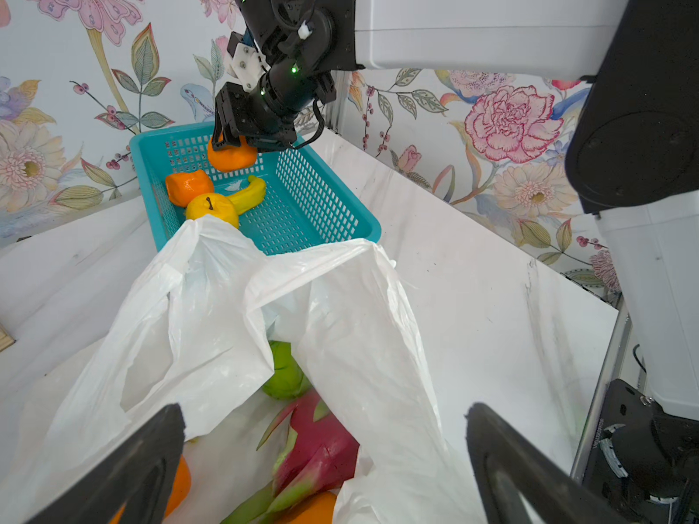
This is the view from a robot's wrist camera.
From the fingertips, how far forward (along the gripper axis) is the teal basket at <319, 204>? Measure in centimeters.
41 cm.
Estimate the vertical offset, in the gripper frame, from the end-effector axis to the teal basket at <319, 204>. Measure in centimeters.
Down 6 cm.
